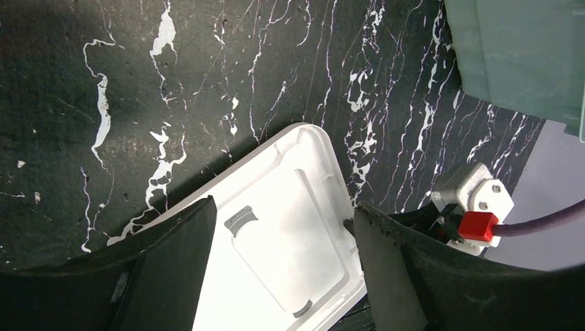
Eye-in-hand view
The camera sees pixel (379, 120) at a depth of 13 in.
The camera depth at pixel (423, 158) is 16 in.
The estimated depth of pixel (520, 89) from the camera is 12 in.
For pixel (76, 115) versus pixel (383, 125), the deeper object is pixel (383, 125).
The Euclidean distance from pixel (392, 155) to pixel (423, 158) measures 3 in.
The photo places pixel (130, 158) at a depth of 8 in.
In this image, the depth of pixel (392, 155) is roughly 15 in.
